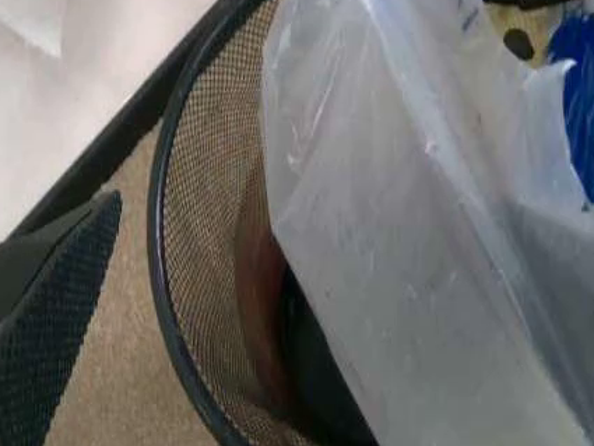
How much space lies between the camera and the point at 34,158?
1.540 feet

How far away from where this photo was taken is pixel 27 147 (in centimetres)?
45.6

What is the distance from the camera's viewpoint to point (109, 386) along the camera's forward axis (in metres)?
0.489

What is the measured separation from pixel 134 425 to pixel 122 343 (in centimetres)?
7.0

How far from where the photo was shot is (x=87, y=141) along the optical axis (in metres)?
0.508

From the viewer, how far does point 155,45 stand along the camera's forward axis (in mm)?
505

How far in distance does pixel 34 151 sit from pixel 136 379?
0.706ft

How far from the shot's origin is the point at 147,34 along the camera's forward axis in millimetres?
489

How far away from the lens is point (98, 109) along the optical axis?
49.5 cm

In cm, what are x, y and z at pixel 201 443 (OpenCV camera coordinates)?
(-9.8, 17.0, 46.0)

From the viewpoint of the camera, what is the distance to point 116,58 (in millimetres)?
476

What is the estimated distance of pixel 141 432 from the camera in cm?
47.2

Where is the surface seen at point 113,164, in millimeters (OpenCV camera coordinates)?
(-228, -54, 548)

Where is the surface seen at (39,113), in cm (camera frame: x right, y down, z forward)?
(-26.6, -8.4, 44.6)
